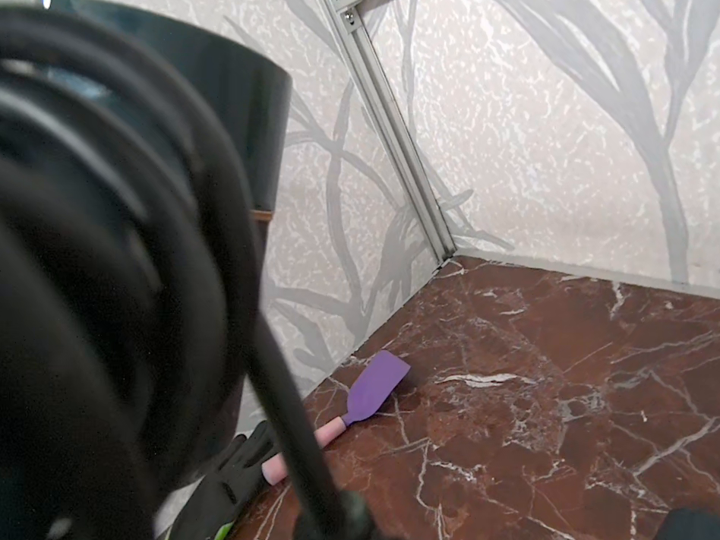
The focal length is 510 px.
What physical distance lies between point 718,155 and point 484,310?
0.996 feet

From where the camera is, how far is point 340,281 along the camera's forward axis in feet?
2.627

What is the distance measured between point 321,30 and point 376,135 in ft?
0.509

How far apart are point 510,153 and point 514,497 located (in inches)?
15.73

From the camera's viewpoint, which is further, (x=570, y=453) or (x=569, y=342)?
(x=569, y=342)

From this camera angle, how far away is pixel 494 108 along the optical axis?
2.082ft

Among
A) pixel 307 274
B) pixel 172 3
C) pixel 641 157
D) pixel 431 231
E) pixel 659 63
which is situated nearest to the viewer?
pixel 659 63

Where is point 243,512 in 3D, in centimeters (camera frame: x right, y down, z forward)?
(-12.8, 25.3, 57.1)

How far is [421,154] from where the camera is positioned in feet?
2.617

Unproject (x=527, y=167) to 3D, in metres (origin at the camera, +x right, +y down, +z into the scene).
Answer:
(0.216, -0.121, 0.645)

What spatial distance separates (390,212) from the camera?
2.721 ft

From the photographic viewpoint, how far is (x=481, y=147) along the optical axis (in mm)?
691

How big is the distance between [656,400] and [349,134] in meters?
0.531

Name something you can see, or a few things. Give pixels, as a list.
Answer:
- black cord (40, 191)

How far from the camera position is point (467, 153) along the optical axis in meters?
0.719

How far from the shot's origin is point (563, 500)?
404 mm

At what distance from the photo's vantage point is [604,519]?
0.376 m

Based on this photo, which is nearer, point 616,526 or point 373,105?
point 616,526
